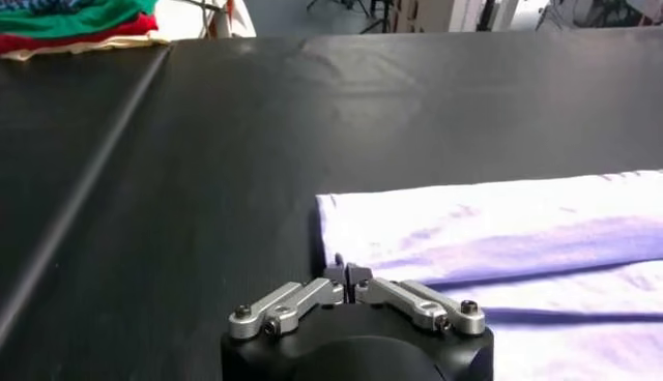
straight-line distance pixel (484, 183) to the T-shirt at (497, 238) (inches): 2.9
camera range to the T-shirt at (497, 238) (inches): 10.3
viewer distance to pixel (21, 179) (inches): 12.6
